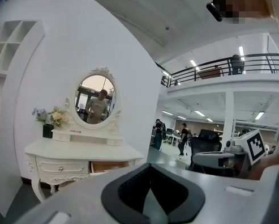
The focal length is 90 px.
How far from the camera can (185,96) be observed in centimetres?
326.5

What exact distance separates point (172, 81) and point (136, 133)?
144.90 inches

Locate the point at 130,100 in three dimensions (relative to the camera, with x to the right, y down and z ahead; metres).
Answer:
(-0.126, -0.158, 1.194)

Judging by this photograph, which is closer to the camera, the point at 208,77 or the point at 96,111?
the point at 96,111

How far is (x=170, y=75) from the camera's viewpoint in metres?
4.12

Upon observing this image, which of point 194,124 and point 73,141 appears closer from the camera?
point 73,141

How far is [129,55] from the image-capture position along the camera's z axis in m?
1.17

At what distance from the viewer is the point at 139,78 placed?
1.27 metres

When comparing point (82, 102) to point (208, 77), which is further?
point (208, 77)

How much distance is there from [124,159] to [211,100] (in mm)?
3976

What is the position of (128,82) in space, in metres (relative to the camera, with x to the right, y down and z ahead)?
(-0.159, -0.407, 1.168)

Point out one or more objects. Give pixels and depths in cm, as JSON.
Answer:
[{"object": "table", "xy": [79, 148], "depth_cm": 64.3}, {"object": "open drawer", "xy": [108, 165], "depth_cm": 69.0}]

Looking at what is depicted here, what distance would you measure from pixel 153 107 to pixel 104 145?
0.95 metres

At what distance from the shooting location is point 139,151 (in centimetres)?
127.2

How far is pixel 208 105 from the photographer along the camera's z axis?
359.4 centimetres

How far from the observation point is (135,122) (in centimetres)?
124.2

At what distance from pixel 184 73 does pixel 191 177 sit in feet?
14.82

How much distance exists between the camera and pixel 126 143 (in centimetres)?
111.1
